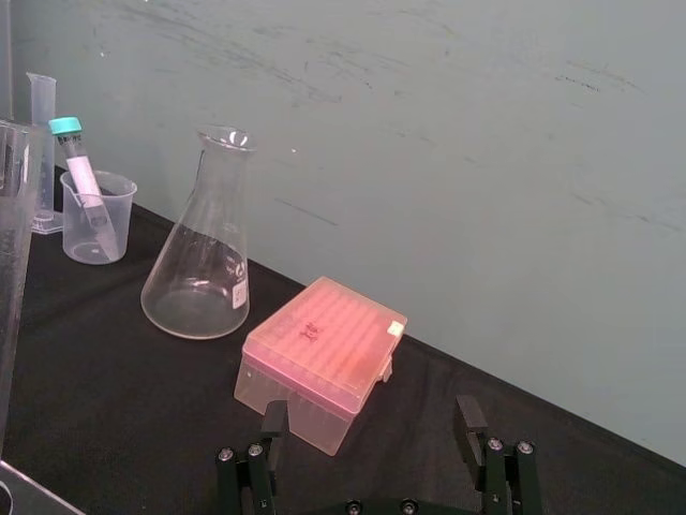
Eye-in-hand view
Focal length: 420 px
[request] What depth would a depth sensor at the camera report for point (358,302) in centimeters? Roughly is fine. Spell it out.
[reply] thirty-five centimetres
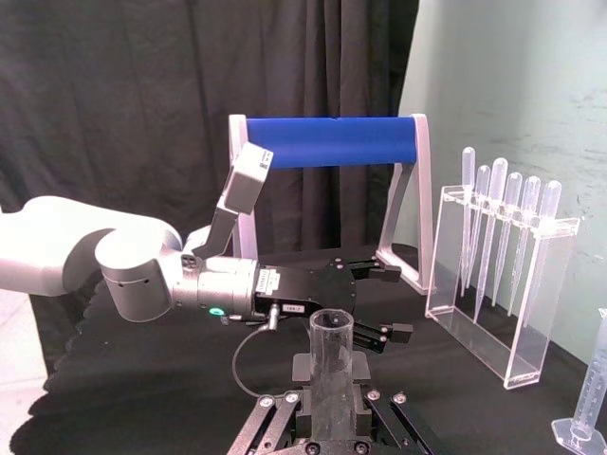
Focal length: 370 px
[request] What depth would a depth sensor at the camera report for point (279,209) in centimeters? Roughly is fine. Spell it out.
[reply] one hundred thirteen centimetres
